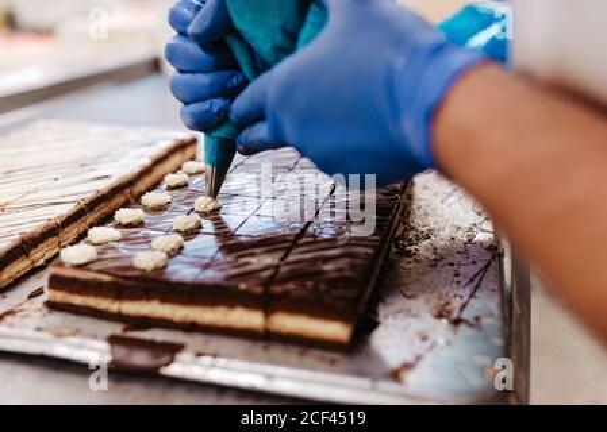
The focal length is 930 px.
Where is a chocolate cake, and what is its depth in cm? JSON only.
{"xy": [244, 258], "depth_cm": 79.3}
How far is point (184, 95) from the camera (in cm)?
85.0
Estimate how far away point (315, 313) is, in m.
0.737
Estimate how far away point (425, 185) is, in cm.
103.5
